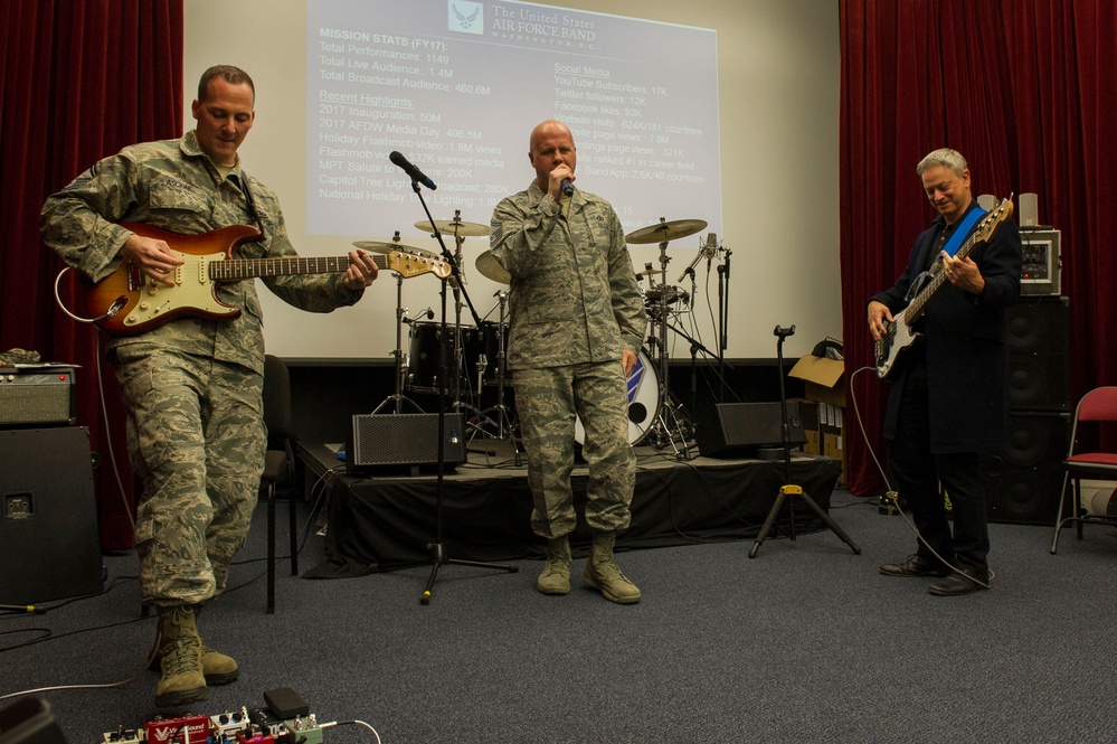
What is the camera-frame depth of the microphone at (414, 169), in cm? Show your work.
Opposite edges: (390, 152), (434, 190)
Physical size across the view ≈ 19.7 cm
Apparent size = √((434 - 390)² + (190 - 152)²) = 58 px
Focal length ≈ 820 px
Depth = focal length × physical size / apparent size = 820 × 19.7 / 58 = 278.5 cm
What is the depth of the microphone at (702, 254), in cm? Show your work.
Opposite edges: (713, 232), (679, 281)
Physical size across the view ≈ 39.0 cm
Apparent size = √((713 - 679)² + (281 - 232)²) = 60 px
Depth = focal length × physical size / apparent size = 820 × 39.0 / 60 = 533.0 cm
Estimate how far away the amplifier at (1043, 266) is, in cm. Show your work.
Opposite edges: (1040, 227), (1041, 296)
Physical size across the view ≈ 36.4 cm
Apparent size = √((1041 - 1040)² + (296 - 227)²) = 69 px
Depth = focal length × physical size / apparent size = 820 × 36.4 / 69 = 432.6 cm
